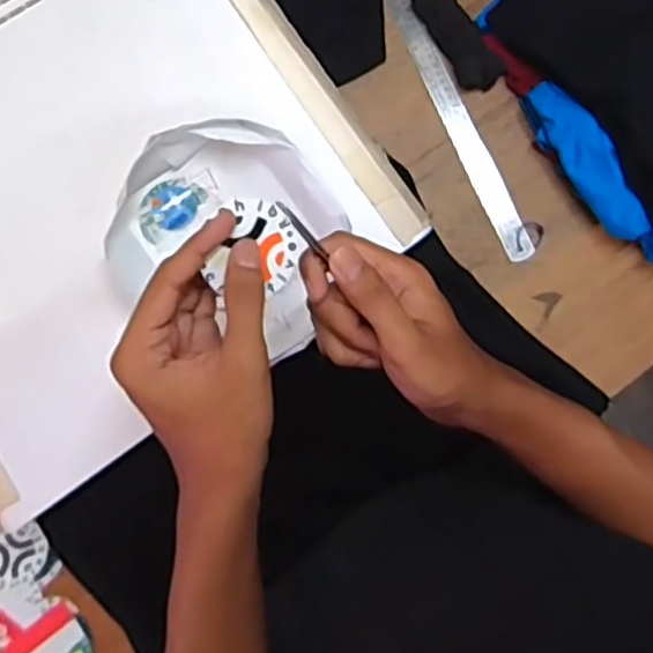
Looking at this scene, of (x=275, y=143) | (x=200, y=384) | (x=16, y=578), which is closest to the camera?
(x=200, y=384)

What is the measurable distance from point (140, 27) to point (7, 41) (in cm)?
11.3

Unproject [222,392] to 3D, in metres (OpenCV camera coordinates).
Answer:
(-0.051, 0.028, 0.381)

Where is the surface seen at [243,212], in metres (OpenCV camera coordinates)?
(-0.045, -0.064, 0.390)

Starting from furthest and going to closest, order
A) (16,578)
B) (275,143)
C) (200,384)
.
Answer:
(16,578) > (275,143) > (200,384)

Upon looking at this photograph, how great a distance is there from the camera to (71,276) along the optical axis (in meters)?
0.584

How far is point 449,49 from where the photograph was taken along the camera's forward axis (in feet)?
2.443

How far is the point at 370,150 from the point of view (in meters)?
0.598

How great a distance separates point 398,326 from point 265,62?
0.989 feet

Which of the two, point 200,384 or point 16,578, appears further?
point 16,578

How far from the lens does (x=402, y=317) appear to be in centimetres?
40.6

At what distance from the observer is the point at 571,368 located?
2.479 ft

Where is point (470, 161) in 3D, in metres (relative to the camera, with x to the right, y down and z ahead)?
(0.154, -0.179, 0.753)

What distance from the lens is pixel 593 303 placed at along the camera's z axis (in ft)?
2.482

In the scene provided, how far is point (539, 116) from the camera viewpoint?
71.7 cm

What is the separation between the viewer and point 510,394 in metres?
0.436

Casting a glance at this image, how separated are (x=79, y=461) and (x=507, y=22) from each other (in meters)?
0.561

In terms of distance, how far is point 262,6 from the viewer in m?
0.588

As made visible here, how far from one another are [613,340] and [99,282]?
503mm

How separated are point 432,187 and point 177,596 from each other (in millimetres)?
484

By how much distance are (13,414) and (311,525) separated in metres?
0.297

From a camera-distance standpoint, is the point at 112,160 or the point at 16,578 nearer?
the point at 112,160

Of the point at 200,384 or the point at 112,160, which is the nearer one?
the point at 200,384
